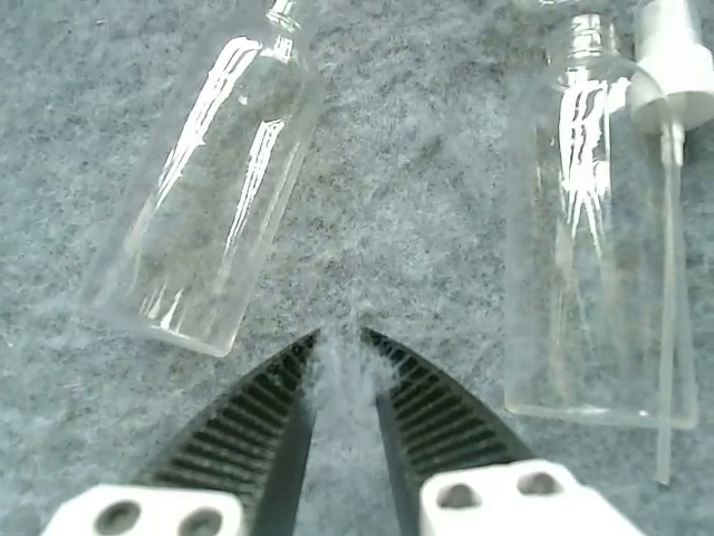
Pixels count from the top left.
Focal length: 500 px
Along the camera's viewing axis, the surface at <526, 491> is 7.8 centimeters out.
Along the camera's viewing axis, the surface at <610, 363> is 14.3 centimeters out.
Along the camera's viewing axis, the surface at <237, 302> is 15.6 centimeters out.
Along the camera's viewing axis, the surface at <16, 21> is 19.0 centimeters out.
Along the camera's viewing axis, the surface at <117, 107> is 17.7 centimeters out.
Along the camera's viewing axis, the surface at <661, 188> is 15.4 centimeters out.
